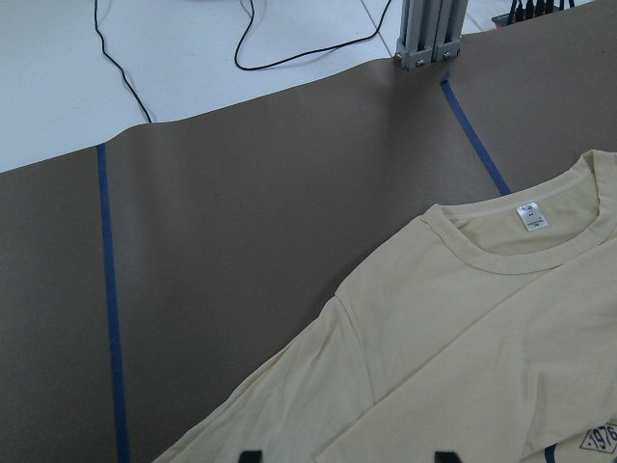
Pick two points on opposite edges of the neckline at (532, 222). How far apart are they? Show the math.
True size ≈ 8.1 cm
Edges: (521, 191), (548, 268)
Apparent size = √((548 − 521)² + (268 − 191)²) = 82 px
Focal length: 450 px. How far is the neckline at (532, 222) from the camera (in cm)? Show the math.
Depth = focal length × true size / apparent size = 450 × 8.1 / 82 = 44.5 cm
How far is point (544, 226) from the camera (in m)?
0.415
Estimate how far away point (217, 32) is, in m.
0.746
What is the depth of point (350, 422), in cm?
35.8
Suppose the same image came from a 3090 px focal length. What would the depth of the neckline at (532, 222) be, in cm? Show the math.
Depth = focal length × true size / apparent size = 3090 × 8.1 / 82 = 305.2 cm
